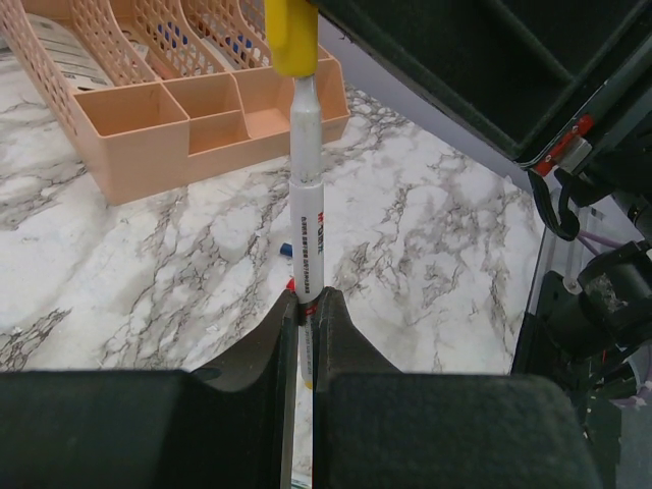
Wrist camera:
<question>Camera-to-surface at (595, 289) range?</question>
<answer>about 39.2 centimeters</answer>
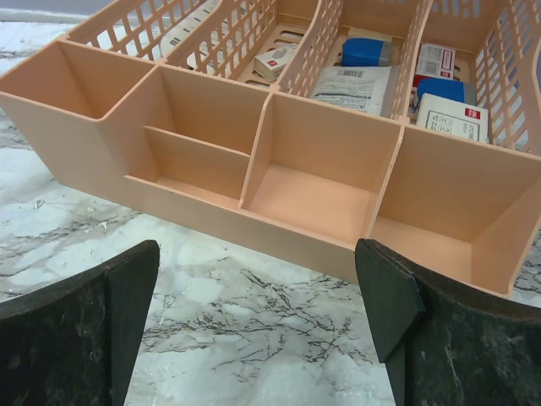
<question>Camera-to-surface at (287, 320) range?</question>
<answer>about 21.0 centimeters</answer>
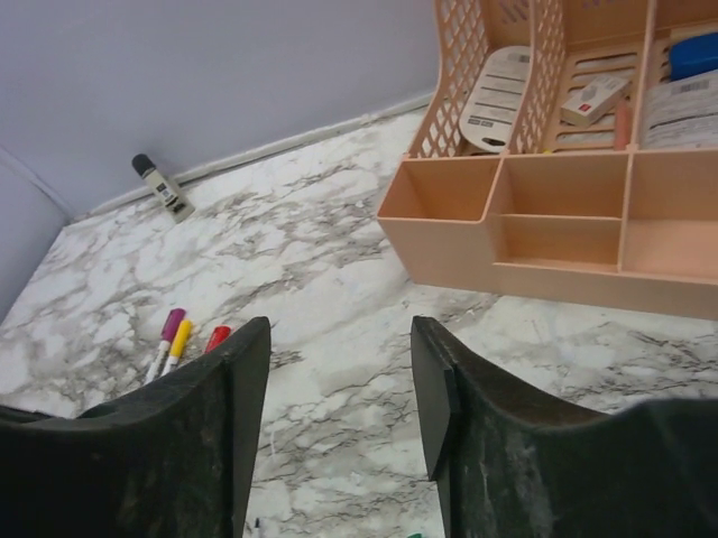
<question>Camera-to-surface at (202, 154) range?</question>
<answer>about 68.4 centimeters</answer>
